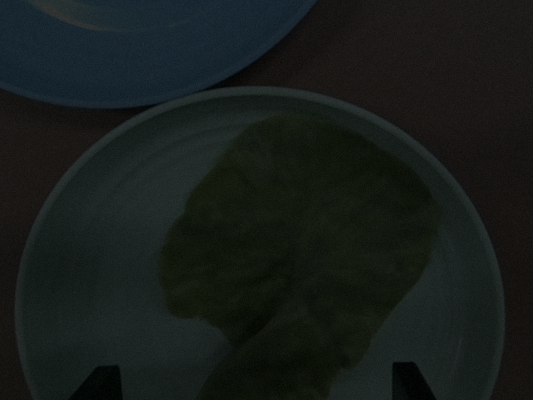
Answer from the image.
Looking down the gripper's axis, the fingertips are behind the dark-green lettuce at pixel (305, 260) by 3.5 cm.
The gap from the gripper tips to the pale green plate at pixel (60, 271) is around 9.4 cm.
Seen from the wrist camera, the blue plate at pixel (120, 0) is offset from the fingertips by 5.5 cm to the left.
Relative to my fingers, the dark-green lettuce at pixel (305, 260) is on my right.
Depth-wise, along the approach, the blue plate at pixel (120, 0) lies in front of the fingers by 3.3 cm.
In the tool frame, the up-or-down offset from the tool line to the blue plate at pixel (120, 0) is 13.7 cm up.
